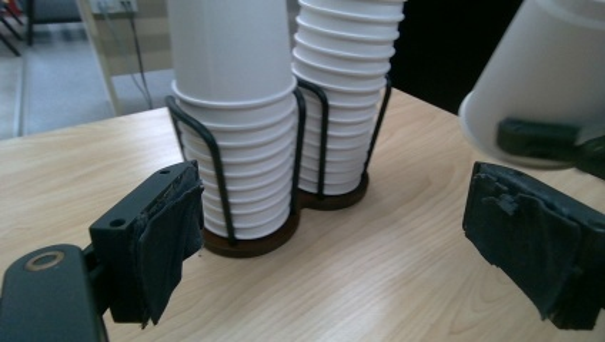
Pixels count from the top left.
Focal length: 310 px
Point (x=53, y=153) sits 37.4cm from the camera.
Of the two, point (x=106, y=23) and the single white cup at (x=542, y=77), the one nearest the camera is the single white cup at (x=542, y=77).
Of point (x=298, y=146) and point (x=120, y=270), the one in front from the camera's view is point (x=120, y=270).
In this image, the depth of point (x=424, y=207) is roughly 33.7cm.
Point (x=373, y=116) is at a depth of 29.4cm.
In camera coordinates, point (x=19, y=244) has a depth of 26.5cm.
